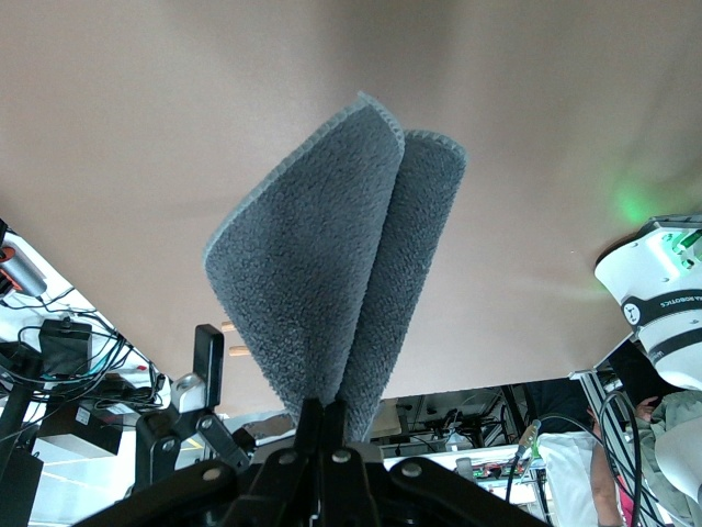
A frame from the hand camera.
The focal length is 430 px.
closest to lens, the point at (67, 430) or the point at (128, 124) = point at (128, 124)
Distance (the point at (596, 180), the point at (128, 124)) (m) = 0.62
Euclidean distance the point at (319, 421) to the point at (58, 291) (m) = 0.86
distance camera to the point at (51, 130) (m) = 0.47
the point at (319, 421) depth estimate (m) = 0.14
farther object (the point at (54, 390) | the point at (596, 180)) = point at (54, 390)
